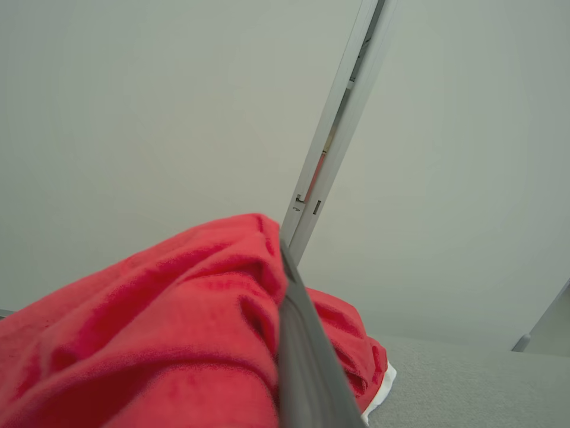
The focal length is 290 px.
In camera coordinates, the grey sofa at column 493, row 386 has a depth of 0.478 m.
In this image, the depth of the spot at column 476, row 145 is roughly 0.736 m.
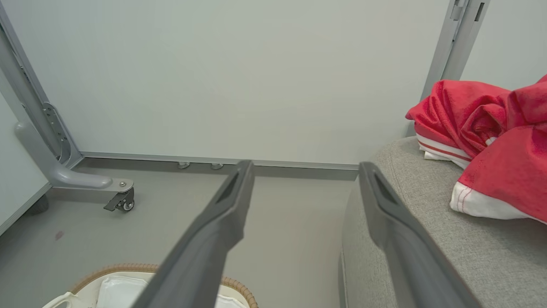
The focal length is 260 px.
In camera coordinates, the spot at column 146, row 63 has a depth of 0.639 m.
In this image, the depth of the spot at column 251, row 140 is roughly 0.738 m.
